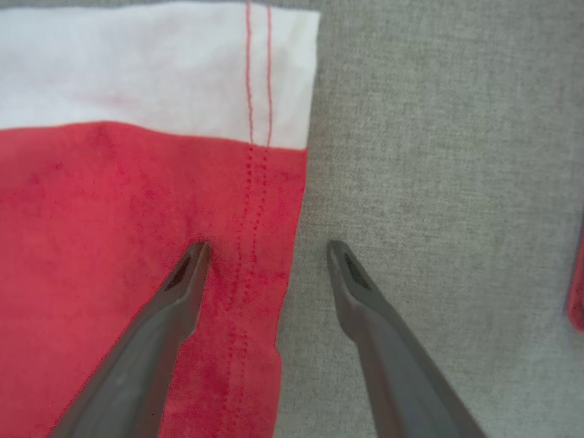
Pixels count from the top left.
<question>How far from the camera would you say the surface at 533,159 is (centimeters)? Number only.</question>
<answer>9.7</answer>
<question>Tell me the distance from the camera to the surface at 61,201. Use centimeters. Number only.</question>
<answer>8.9</answer>
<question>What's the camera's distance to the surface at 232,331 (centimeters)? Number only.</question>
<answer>9.8</answer>
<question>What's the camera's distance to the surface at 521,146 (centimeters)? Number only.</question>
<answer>9.6</answer>
